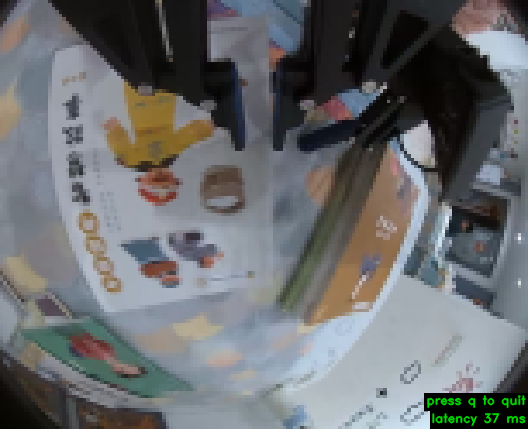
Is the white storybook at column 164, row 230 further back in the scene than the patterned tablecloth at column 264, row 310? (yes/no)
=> No
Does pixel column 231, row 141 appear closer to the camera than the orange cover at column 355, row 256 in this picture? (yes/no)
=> Yes
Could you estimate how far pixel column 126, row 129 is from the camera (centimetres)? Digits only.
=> 10.9
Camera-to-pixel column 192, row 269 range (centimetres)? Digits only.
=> 15.8
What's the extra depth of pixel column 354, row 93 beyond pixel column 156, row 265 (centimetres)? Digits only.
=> 6.0
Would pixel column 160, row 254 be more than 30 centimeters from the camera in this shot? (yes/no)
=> No
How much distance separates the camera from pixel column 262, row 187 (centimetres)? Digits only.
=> 17.1
